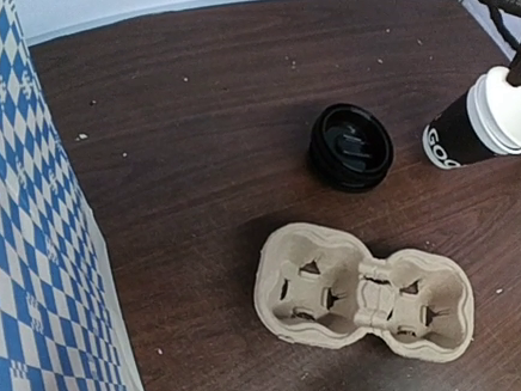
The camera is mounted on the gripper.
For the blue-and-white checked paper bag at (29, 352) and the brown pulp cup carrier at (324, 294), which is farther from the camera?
The brown pulp cup carrier
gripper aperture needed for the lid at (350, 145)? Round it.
0.09 m
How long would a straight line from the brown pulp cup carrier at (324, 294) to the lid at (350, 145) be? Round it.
0.16 m
